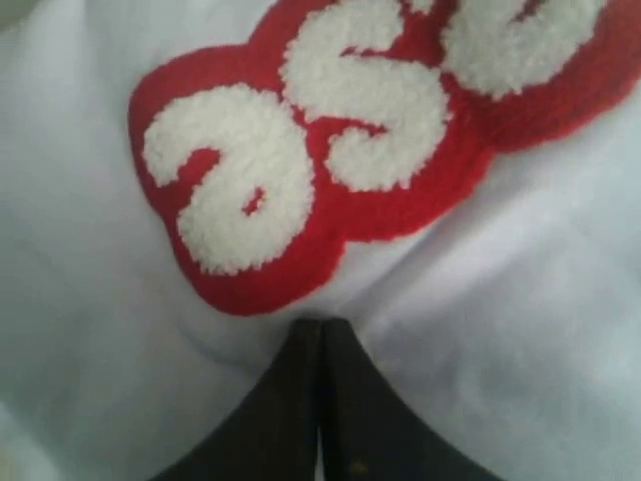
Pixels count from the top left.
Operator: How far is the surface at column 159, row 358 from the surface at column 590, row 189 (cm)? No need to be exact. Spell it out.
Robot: eleven centimetres
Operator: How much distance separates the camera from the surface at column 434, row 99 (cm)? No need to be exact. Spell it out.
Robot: eleven centimetres
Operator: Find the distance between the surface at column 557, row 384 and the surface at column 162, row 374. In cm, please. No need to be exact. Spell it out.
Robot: nine centimetres
